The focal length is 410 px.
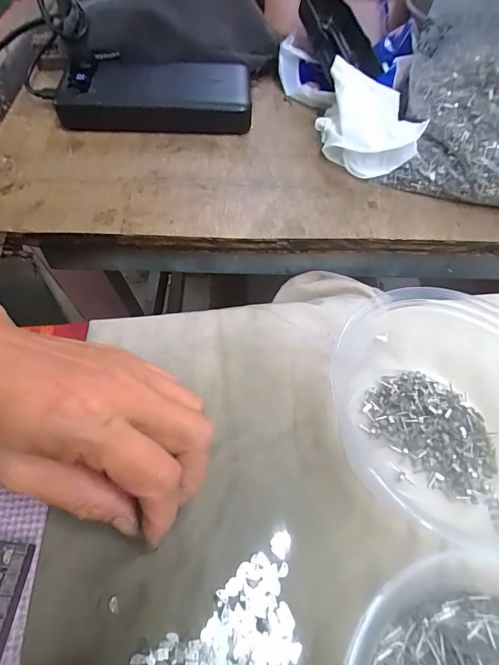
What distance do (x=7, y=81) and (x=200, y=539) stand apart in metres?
0.57

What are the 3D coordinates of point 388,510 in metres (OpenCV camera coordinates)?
(0.073, 0.094, 0.214)

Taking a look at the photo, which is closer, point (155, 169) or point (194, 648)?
point (194, 648)

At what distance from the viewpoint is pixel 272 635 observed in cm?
17.8

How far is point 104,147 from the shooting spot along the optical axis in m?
0.33

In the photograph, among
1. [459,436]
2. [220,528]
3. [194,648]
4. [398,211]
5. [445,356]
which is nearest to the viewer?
[194,648]

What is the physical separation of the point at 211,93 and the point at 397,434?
0.29 meters

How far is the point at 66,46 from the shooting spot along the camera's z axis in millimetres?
346

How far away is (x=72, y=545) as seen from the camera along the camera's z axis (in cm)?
19.3

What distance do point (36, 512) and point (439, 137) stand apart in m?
0.34

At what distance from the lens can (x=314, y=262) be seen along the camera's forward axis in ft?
1.08

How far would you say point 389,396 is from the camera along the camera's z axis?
0.25 m

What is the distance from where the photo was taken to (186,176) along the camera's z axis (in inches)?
12.12

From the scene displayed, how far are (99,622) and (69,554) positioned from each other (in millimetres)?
32

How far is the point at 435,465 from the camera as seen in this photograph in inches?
8.99

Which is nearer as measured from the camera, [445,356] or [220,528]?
[220,528]

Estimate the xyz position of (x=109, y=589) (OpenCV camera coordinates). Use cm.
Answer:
(-6.4, 11.8, 18.6)

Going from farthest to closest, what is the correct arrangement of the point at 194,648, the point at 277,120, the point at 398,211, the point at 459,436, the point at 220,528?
the point at 277,120
the point at 398,211
the point at 459,436
the point at 220,528
the point at 194,648

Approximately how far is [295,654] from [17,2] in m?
0.79

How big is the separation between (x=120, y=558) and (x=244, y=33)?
0.43 m

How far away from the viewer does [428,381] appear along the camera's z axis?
0.26m

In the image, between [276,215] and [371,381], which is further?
[276,215]

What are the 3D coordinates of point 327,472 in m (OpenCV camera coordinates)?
(0.042, 0.076, 0.219)
